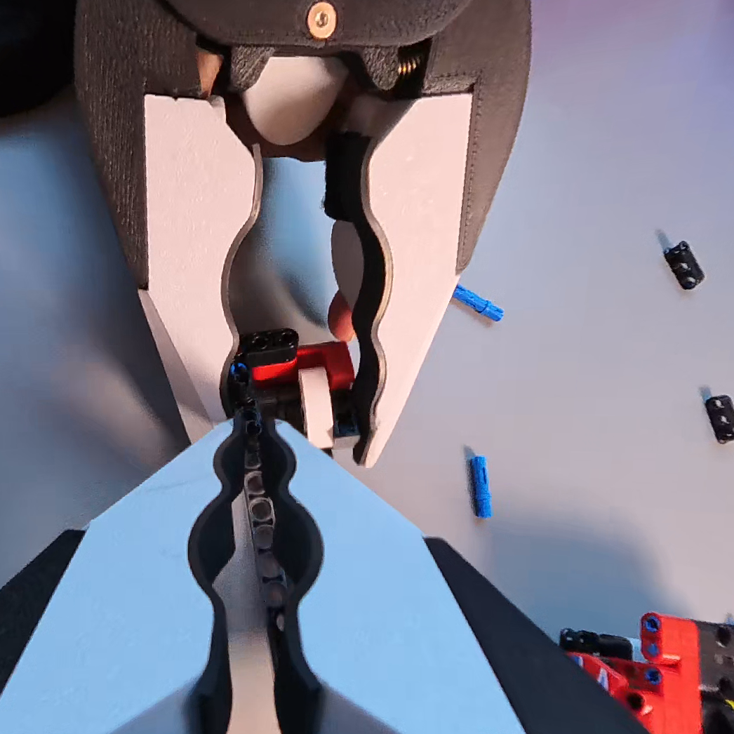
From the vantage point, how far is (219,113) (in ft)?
0.45

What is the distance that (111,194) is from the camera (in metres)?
0.13

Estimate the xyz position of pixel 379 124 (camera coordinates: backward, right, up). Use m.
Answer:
(-0.153, 0.000, 0.056)

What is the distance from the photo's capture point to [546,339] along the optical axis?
27.3 centimetres

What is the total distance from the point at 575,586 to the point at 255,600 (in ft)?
0.45

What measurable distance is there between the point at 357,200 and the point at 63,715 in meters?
0.13

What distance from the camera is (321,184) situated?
236mm

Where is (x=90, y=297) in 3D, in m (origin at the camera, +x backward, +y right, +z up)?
(-0.173, -0.088, 0.022)

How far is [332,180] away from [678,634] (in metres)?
0.17

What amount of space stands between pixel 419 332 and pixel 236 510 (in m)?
0.08

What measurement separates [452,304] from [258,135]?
0.11 meters

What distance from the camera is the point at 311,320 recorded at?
213mm

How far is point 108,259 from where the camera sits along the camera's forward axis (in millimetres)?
180

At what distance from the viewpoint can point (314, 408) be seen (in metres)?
0.17

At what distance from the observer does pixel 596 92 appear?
1.128ft

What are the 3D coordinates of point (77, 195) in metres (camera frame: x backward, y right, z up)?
(-0.182, -0.095, 0.055)

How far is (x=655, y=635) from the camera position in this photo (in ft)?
0.61
